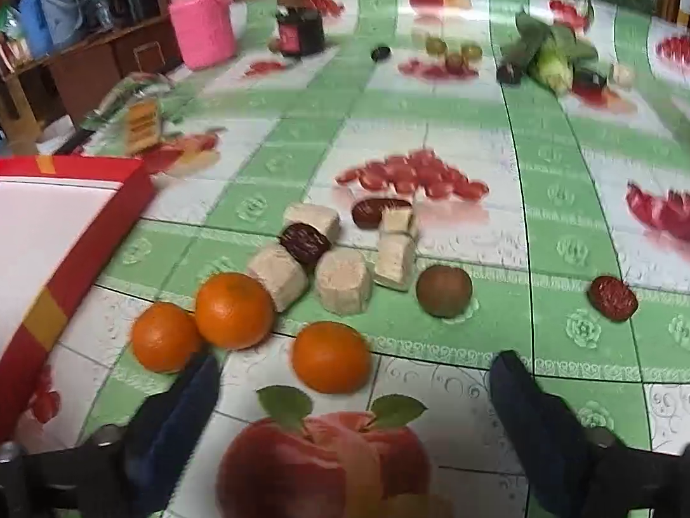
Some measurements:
Measured across, the brown round fruit comes to 2.6 centimeters.
Of the brown round fruit and the counter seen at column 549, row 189, the one nearer the lens is the brown round fruit.
